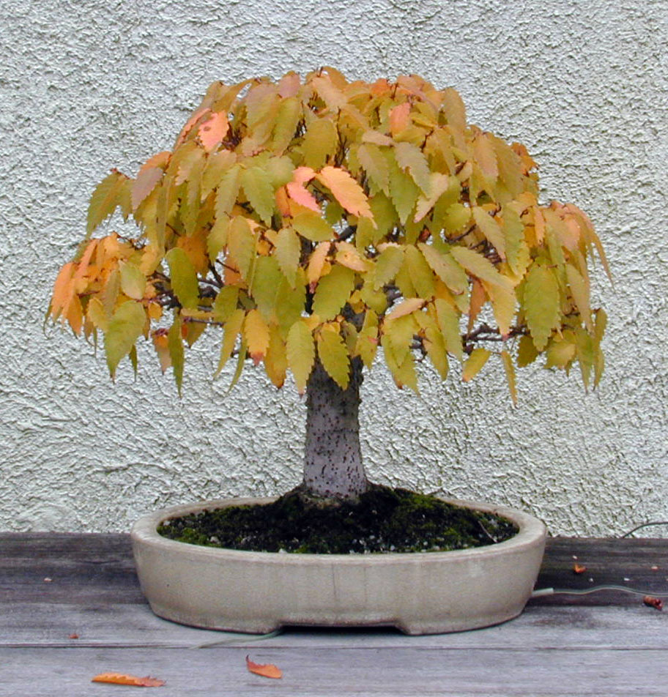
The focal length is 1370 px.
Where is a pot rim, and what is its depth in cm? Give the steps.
Position in the image: (201, 552)
Endpoints: (130, 534), (543, 537)
Apparent size = sqrt((543 - 130)**2 + (537 - 534)**2) = 413 px
Actual size ~ 38.1 cm
Depth = focal length * actual size / apparent size = 1370 * 38.1 / 413 = 126.4 cm
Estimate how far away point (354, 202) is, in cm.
113.8
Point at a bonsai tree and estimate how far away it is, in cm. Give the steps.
Position in the image: (335, 252)
Endpoints: (84, 239), (603, 261)
Apparent size = sqrt((603 - 84)**2 + (261 - 239)**2) = 519 px
Actual size ~ 45.0 cm
Depth = focal length * actual size / apparent size = 1370 * 45.0 / 519 = 118.8 cm
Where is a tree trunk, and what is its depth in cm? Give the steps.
Position in the image: (333, 437)
Endpoints: (318, 361), (335, 498)
Apparent size = sqrt((335 - 318)**2 + (498 - 361)**2) = 138 px
Actual size ~ 13.7 cm
Depth = focal length * actual size / apparent size = 1370 * 13.7 / 138 = 136.0 cm
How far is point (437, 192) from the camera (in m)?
1.150
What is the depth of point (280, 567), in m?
1.205
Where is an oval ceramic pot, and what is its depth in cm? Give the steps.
Position in the image: (337, 580)
Endpoints: (140, 578), (533, 583)
Apparent size = sqrt((533 - 140)**2 + (583 - 578)**2) = 393 px
Actual size ~ 35.1 cm
Depth = focal length * actual size / apparent size = 1370 * 35.1 / 393 = 122.4 cm
